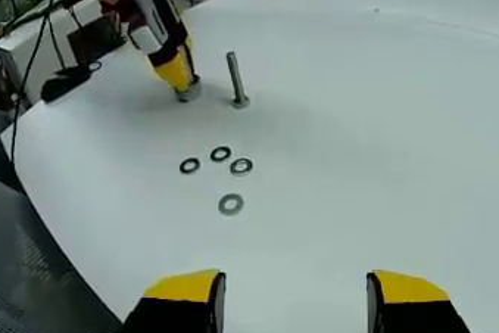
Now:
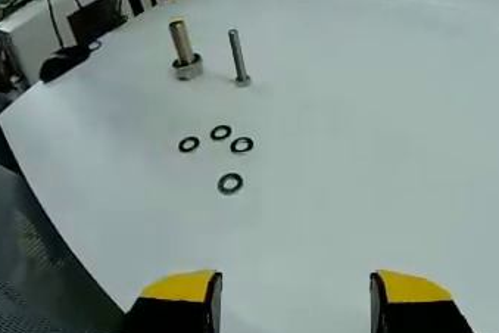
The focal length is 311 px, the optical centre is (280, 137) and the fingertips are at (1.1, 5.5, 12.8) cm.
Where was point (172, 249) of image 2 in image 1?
[175, 262]
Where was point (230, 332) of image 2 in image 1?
out of view
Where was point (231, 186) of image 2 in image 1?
[232, 207]
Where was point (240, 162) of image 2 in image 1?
[240, 183]
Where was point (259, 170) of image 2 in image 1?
[259, 189]
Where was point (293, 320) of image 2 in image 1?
[295, 331]
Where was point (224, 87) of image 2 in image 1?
[223, 109]
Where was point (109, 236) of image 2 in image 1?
[113, 255]
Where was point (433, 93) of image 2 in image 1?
[429, 109]
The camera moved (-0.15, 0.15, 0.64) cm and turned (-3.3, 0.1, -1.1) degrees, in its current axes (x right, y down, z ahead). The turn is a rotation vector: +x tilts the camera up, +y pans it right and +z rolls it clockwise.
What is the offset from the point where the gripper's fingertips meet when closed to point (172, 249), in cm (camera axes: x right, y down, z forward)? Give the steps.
Match in image 1: (175, 262)
Lens distortion: too large to triangulate
Estimated depth ~ 18.8 cm
Right of the camera ~ -7.2 cm
Down from the camera ~ 7.4 cm
From the fingertips = (right, down, depth) - fingertips = (-7.2, 7.4, 18.8) - (1.1, 5.5, 12.8) = (-8.3, 1.9, 6.0) cm
Between the fingers? no
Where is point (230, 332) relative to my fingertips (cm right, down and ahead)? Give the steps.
Match in image 1: out of view, so can't triangulate
Estimated depth ~ 14.5 cm
Right of the camera ~ -2.8 cm
Down from the camera ~ 10.7 cm
From the fingertips = (right, down, depth) - fingertips = (-2.8, 10.7, 14.5) - (1.1, 5.5, 12.8) = (-3.9, 5.2, 1.7) cm
Between the fingers? no
